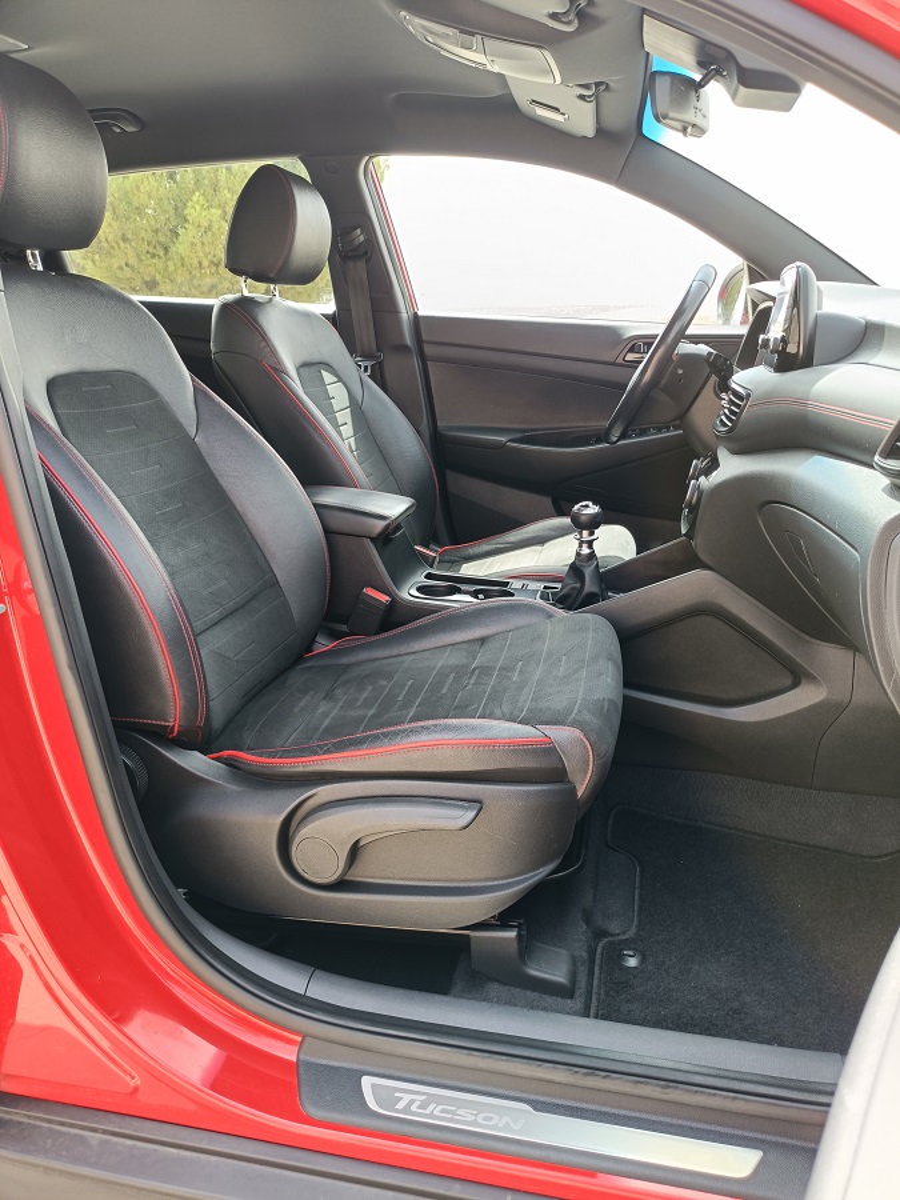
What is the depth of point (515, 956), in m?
0.91
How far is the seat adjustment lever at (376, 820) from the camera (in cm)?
84.0
